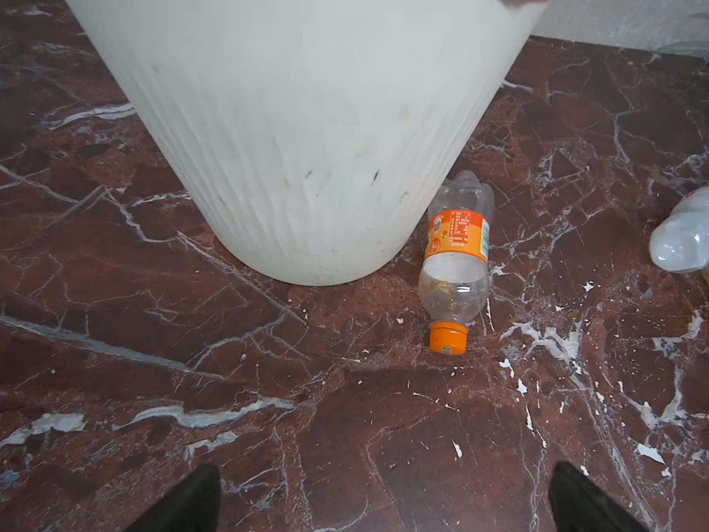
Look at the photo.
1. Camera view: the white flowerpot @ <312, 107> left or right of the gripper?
Left.
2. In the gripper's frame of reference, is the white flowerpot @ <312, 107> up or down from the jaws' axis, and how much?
Approximately 9.0 cm up.
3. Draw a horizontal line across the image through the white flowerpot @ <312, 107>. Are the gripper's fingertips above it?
No.
